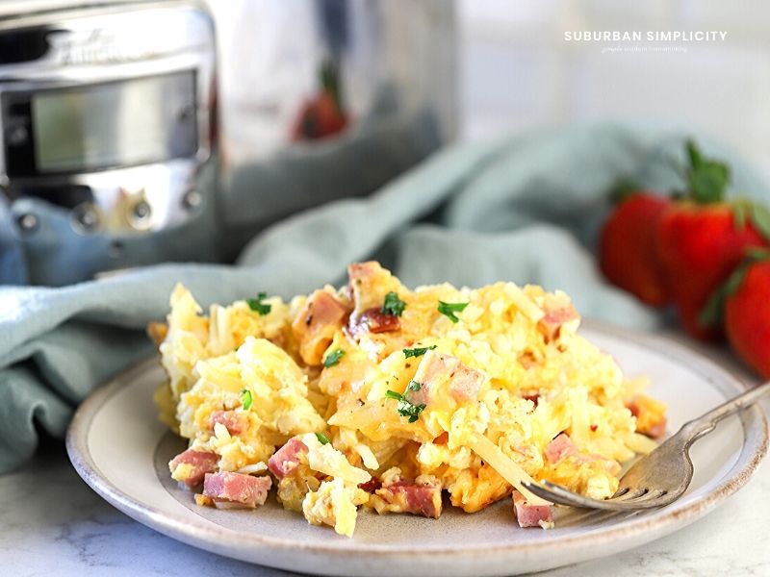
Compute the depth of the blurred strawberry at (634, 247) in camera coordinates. 67.3 cm
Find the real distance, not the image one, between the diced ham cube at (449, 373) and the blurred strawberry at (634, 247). 21.7 cm
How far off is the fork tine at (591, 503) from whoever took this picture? 46.3 cm
